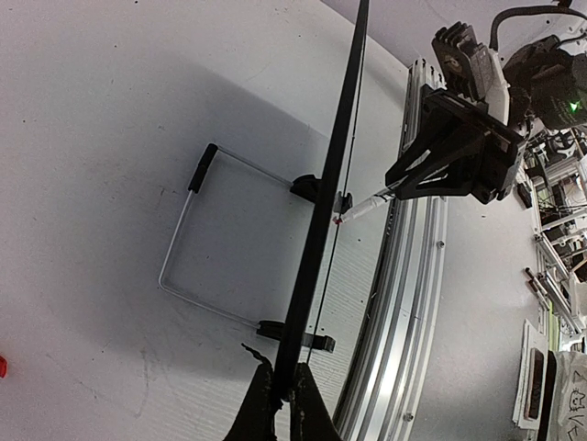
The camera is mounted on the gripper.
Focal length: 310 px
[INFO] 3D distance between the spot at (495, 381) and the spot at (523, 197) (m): 0.536
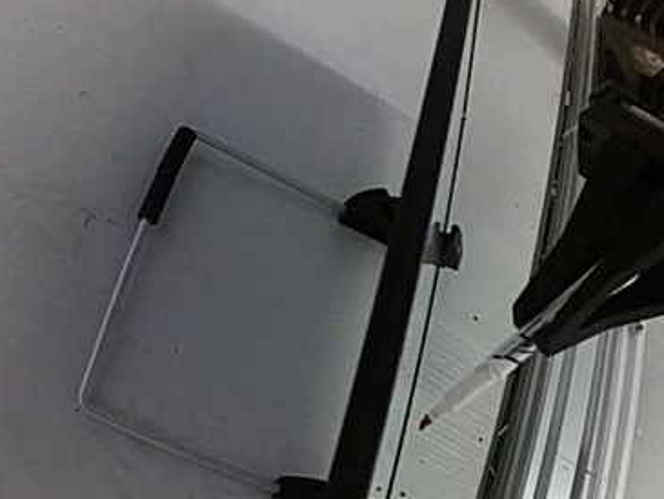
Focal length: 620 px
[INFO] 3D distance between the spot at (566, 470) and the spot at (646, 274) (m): 0.171
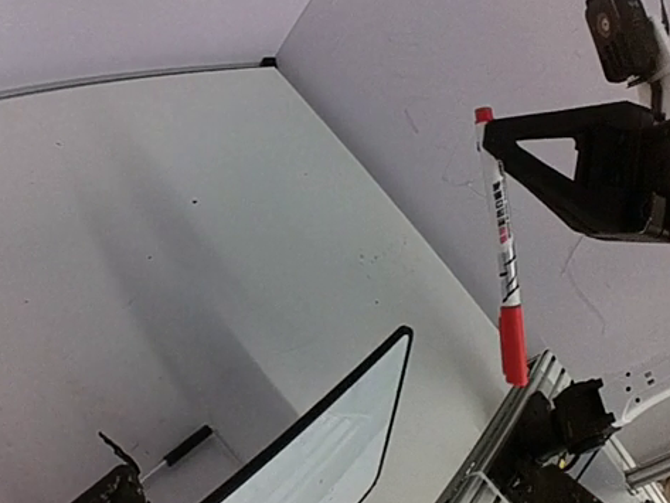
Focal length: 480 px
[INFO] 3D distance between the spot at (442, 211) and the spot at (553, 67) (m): 0.302
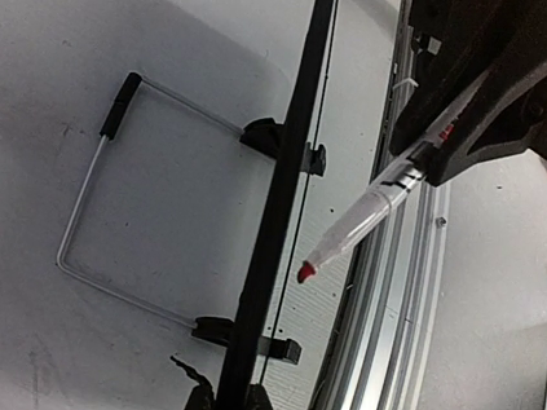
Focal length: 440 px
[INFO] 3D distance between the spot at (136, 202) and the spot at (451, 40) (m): 0.219
